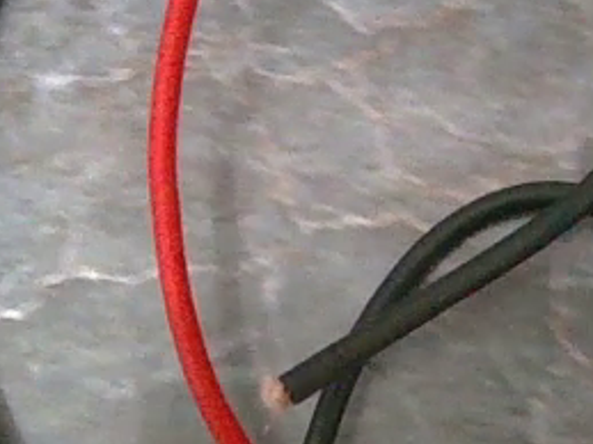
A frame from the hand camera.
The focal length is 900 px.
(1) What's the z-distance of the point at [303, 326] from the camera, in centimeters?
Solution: 10.5 centimeters, roughly.
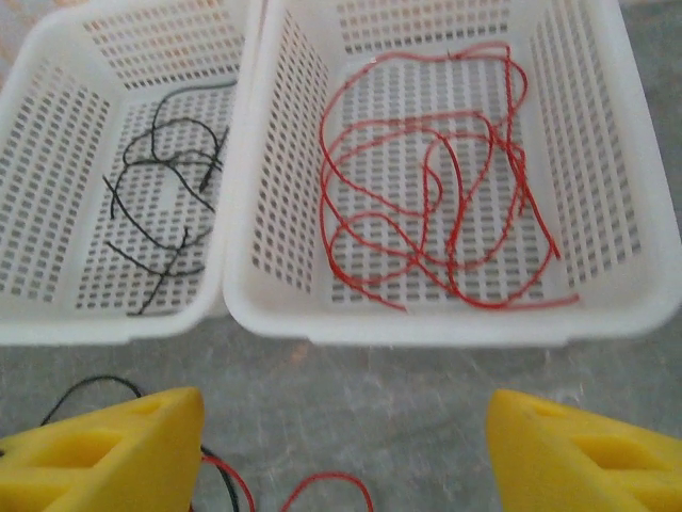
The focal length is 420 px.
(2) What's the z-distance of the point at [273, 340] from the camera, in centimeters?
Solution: 36.1 centimeters, roughly.
